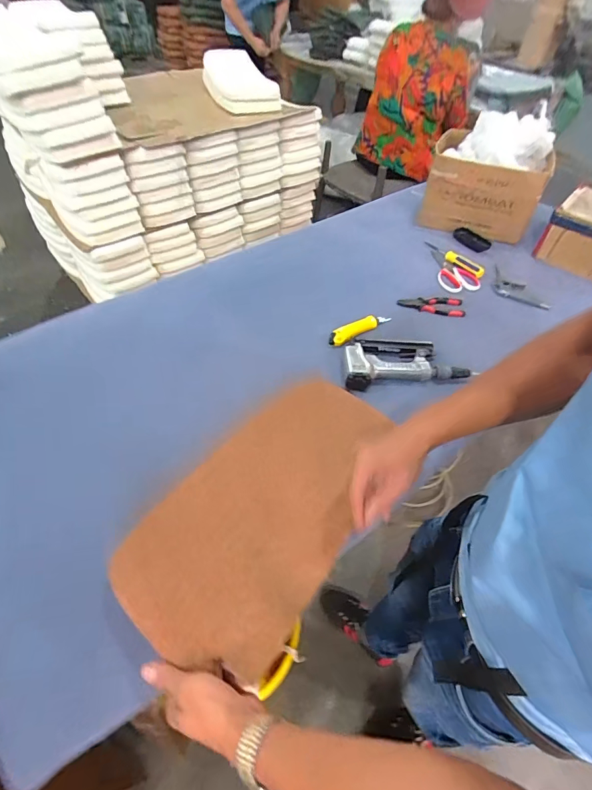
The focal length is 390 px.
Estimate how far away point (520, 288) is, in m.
0.990
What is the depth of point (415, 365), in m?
0.781
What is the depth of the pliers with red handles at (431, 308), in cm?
93.4
